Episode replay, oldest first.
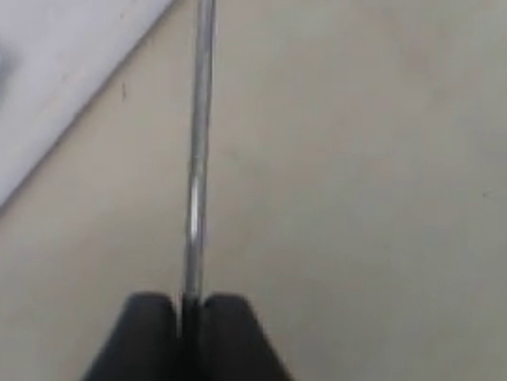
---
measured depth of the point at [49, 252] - 23.0 centimetres
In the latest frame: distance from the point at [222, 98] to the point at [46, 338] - 9.1 centimetres
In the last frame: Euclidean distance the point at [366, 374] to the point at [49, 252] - 10.5 centimetres
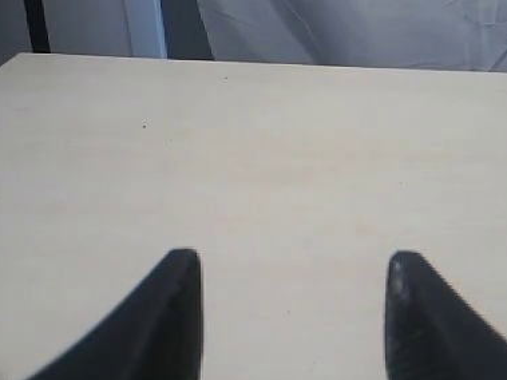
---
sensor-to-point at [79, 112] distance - 61.4 centimetres
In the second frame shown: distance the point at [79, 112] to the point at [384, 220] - 31.2 centimetres
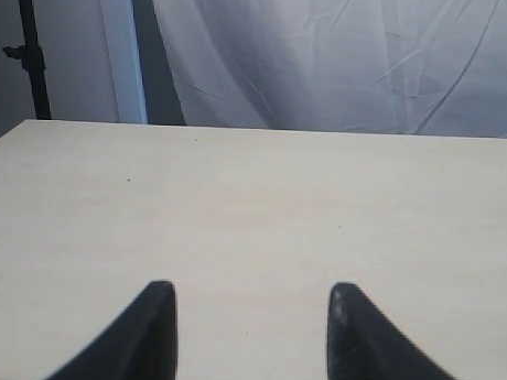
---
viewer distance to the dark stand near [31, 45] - 81.4 centimetres
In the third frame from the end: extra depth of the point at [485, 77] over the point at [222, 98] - 7.5 centimetres
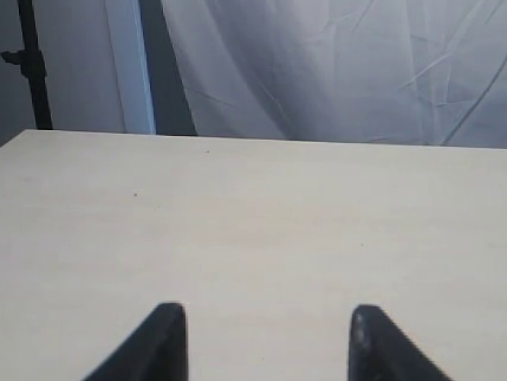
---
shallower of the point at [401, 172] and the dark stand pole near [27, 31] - the point at [401, 172]
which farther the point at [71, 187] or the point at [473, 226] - the point at [71, 187]
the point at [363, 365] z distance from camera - 10.3 centimetres
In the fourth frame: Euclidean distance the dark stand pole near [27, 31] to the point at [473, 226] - 64.5 centimetres
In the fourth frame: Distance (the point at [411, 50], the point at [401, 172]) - 23.8 centimetres
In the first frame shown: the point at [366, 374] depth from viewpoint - 28.1 centimetres
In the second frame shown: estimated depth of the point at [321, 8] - 83.5 centimetres
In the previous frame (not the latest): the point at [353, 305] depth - 10.4 centimetres
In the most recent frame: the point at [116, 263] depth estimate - 47.7 centimetres
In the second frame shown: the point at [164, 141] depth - 55.9 centimetres
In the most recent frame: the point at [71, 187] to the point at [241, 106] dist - 38.6 centimetres
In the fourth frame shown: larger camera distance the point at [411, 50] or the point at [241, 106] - the point at [241, 106]
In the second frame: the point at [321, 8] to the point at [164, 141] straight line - 37.5 centimetres
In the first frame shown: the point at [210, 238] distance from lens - 26.0 centimetres
